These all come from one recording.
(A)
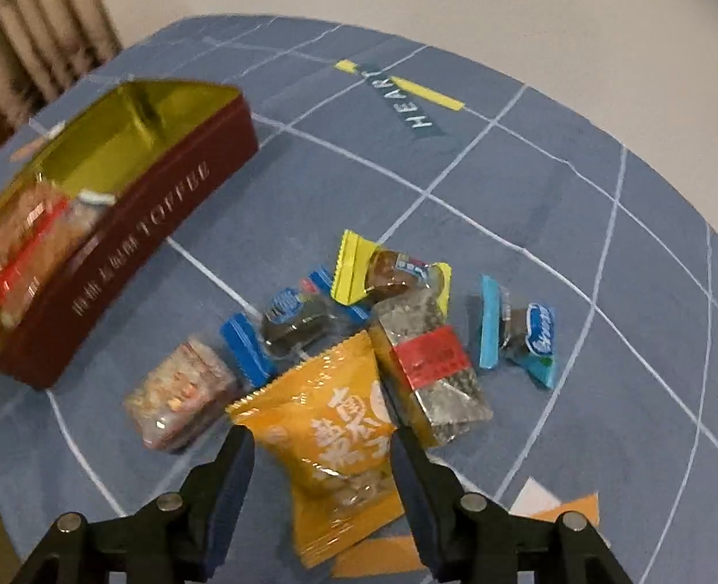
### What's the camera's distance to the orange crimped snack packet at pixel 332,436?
12.8 centimetres

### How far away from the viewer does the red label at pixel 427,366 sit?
12.8 centimetres

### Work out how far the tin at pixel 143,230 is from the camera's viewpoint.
18.0 centimetres

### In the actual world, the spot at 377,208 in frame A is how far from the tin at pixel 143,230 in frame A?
14.1 centimetres

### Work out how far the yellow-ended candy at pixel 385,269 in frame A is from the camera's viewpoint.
16.4 centimetres

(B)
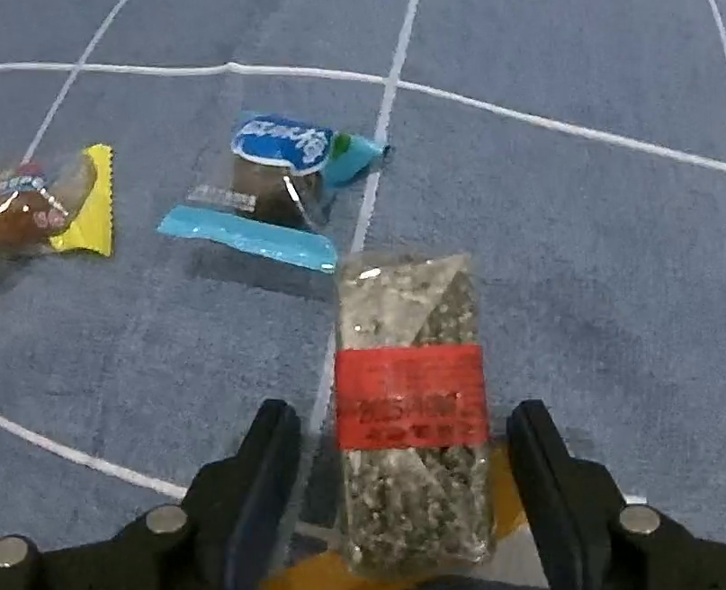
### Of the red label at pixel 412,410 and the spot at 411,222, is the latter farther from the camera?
yes

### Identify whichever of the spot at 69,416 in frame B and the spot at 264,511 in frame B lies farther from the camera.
the spot at 69,416 in frame B

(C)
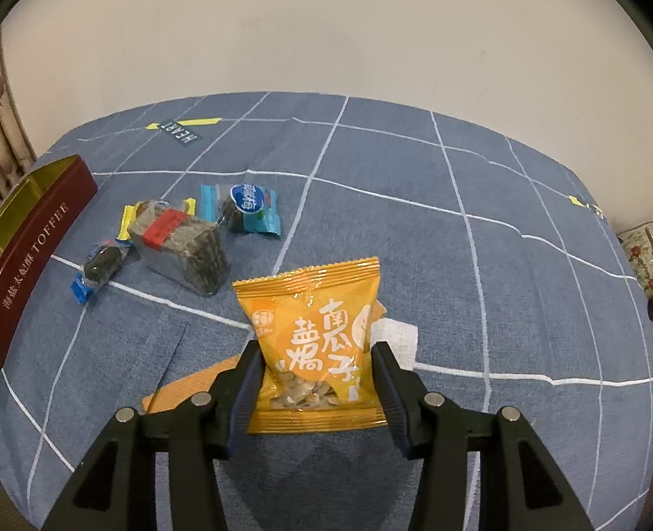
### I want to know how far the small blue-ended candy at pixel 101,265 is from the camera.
13.3 centimetres

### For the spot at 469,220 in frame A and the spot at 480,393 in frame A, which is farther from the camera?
the spot at 469,220 in frame A

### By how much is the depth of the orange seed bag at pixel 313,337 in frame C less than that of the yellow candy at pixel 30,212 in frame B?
2.9 centimetres

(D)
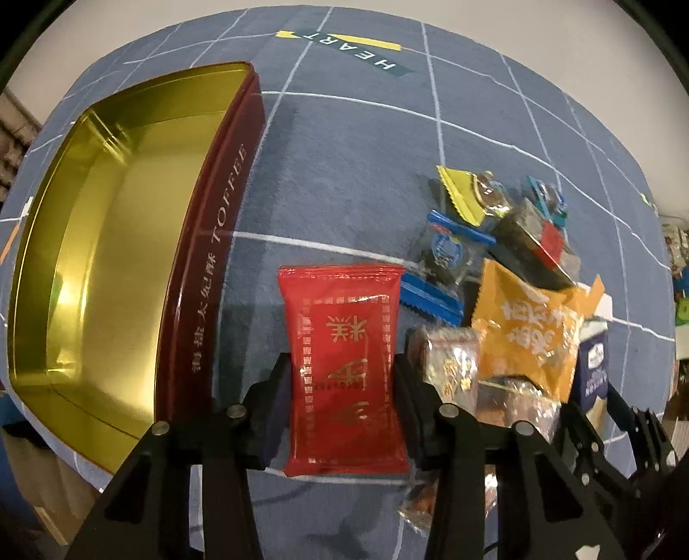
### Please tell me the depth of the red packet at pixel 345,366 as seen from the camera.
11.0 centimetres

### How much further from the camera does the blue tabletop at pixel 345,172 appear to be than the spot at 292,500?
3.6 centimetres

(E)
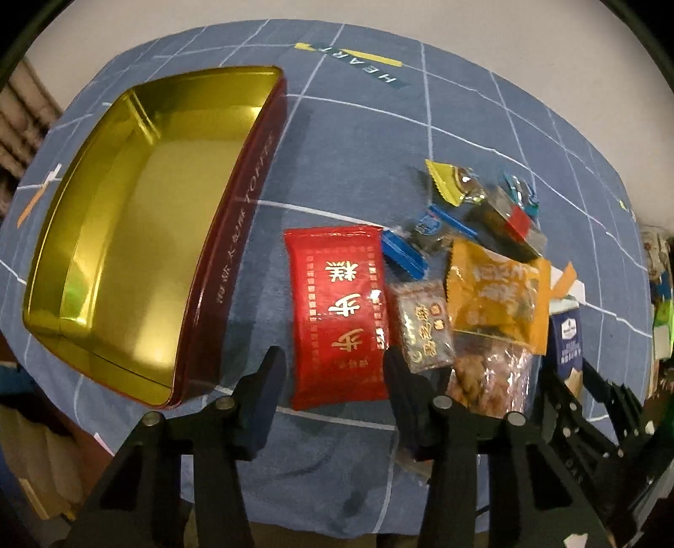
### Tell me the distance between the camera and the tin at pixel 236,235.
13.9 centimetres

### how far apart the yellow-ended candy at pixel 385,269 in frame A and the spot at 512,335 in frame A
6.6 centimetres

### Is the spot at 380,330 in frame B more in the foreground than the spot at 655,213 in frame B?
yes

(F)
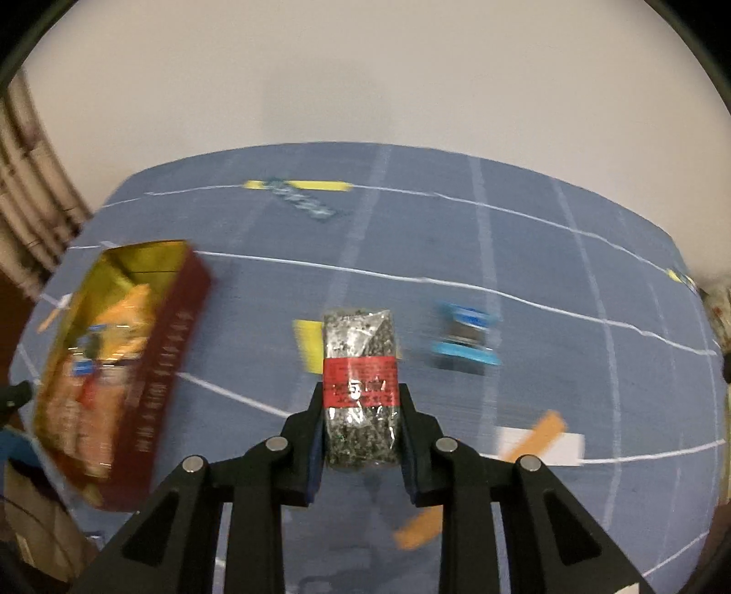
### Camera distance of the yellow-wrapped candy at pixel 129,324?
19.6 centimetres

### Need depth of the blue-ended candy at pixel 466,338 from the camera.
18.5 centimetres

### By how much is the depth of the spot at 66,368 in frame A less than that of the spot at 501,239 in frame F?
8.3 centimetres

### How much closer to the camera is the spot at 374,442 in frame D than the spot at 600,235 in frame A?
10.8 centimetres

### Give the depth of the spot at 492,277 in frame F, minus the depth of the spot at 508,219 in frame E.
7.2 centimetres

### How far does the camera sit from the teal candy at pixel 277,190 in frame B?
12.9 centimetres

